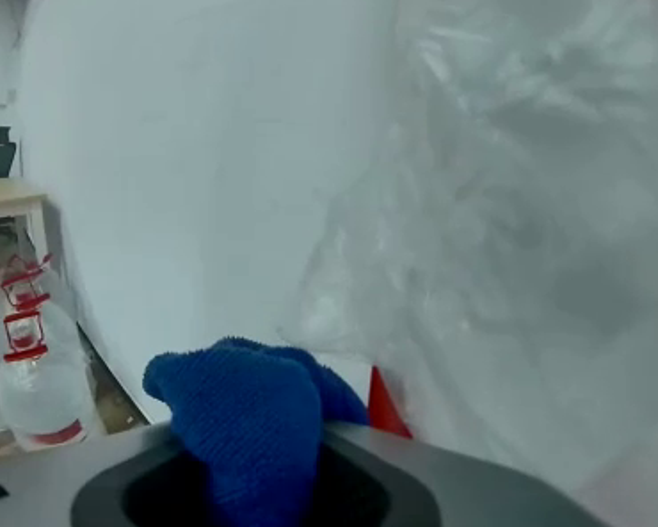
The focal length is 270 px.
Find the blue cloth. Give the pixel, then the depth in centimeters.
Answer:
[251,410], 6.5 centimeters

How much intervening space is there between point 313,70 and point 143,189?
378mm

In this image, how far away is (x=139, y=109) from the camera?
387 mm

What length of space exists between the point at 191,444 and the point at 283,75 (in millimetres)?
324

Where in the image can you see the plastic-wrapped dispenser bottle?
(575, 155)

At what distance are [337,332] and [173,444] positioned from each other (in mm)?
229

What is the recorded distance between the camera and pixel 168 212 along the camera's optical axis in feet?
1.279

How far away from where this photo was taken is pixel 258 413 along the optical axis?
0.065 meters

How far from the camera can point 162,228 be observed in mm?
404

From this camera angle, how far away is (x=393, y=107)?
22.3cm

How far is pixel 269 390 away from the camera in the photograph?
7.1 cm

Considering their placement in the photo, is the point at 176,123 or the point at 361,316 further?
the point at 176,123

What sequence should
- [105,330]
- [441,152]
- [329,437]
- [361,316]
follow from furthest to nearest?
[105,330] > [361,316] > [441,152] > [329,437]

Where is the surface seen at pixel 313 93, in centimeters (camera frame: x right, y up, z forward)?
(-0.8, 17.0, 25.0)

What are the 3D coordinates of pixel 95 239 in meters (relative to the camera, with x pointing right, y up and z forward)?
(-0.649, 0.082, 0.575)

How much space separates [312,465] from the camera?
70 millimetres

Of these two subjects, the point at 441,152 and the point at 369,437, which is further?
the point at 441,152

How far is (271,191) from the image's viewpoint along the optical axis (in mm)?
291

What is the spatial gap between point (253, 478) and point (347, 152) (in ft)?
0.825
